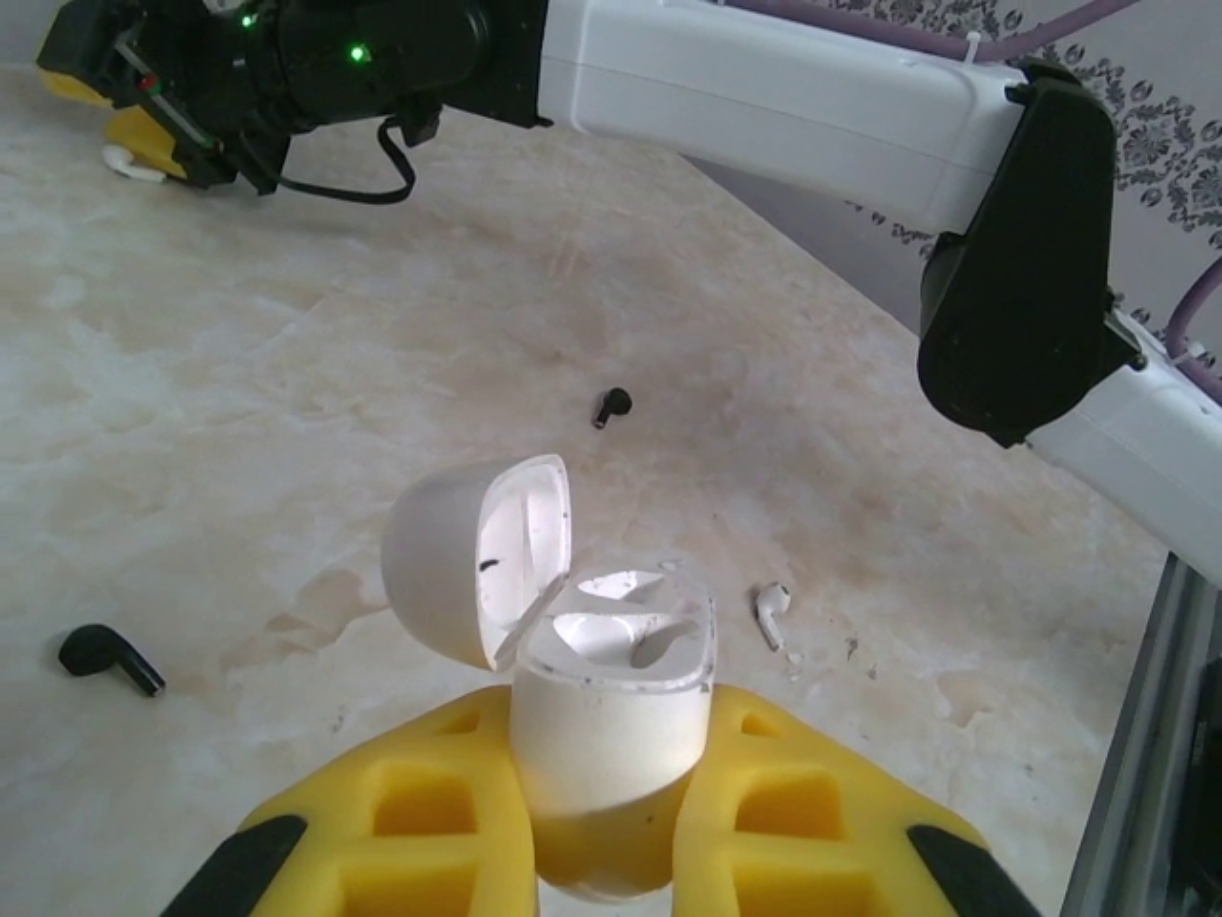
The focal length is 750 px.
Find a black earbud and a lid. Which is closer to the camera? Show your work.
Black earbud: pixel (90, 648), depth ≈ 23.4 cm
Lid: pixel (478, 545), depth ≈ 7.3 cm
Compare the depths: 7.3 < 23.4
Closer to the camera: lid
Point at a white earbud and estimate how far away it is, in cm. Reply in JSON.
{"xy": [121, 161], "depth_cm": 41.4}
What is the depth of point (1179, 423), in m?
0.287
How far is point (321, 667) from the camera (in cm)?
26.7
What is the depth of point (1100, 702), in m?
0.416
